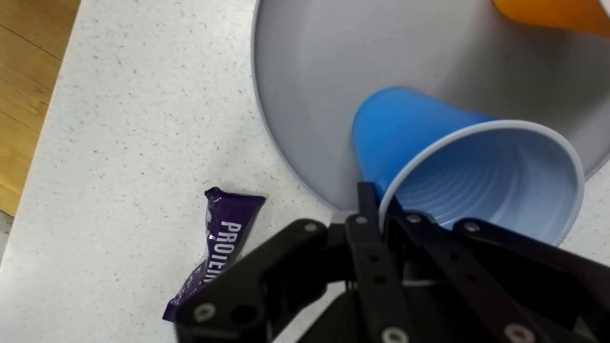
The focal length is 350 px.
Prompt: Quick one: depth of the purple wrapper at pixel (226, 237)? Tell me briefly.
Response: The depth is 28.4 cm.

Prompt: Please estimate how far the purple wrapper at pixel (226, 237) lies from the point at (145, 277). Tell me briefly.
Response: Looks like 11.9 cm.

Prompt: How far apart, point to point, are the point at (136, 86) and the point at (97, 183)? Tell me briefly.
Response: Estimated: 9.9 cm.

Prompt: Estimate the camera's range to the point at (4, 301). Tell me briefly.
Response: 37.1 cm or so.

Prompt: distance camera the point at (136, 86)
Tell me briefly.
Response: Roughly 27.4 cm from the viewpoint.

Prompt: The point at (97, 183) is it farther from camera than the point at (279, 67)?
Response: yes

